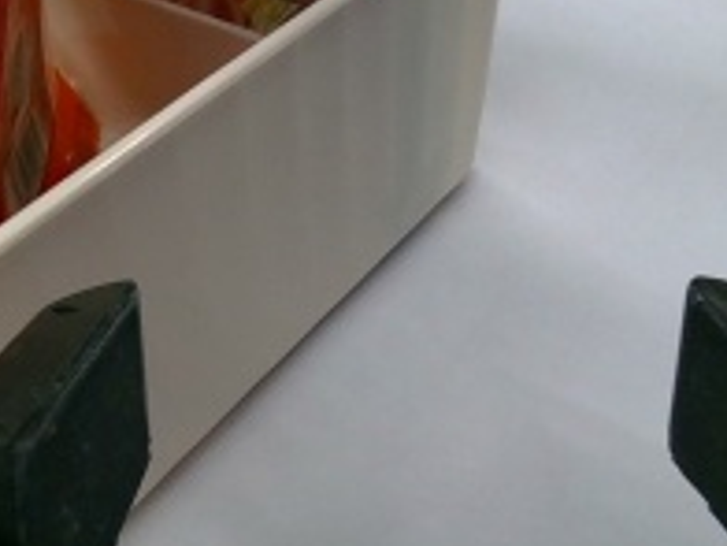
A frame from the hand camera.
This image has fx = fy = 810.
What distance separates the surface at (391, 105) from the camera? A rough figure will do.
17cm or so.
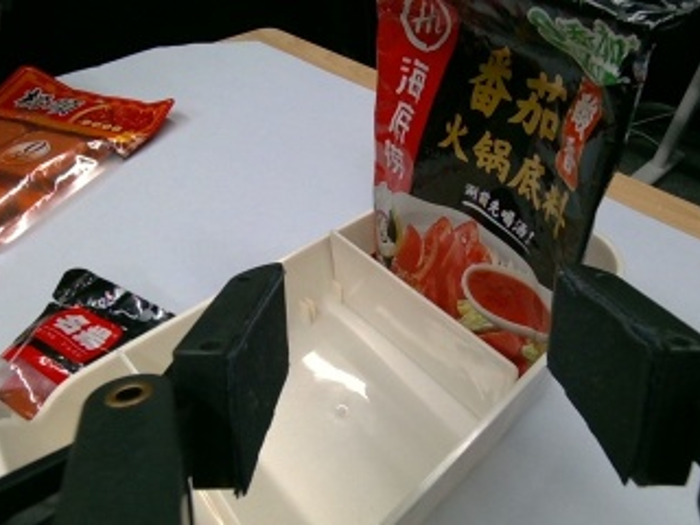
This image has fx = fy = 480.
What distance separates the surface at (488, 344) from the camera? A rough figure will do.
21cm or so.
